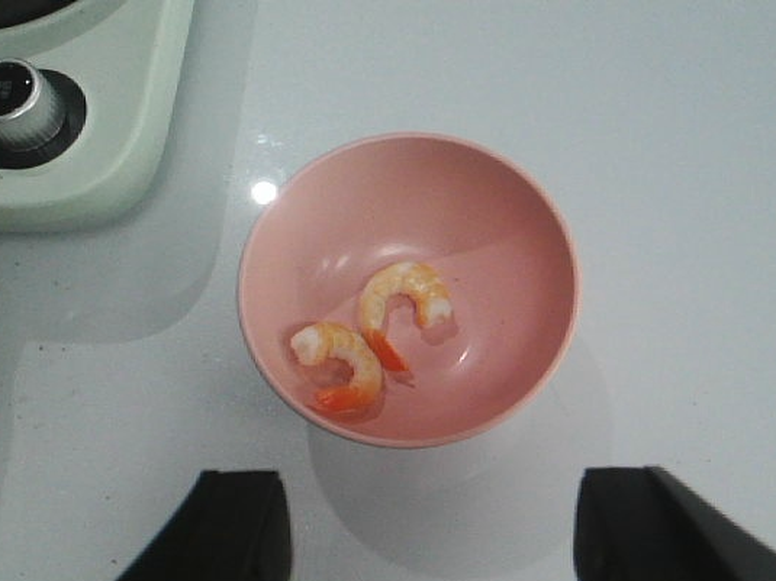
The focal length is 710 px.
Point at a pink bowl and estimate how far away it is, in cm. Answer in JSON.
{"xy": [402, 196], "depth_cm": 32.5}
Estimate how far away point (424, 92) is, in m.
0.39
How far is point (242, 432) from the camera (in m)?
0.33
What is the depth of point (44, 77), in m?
0.30
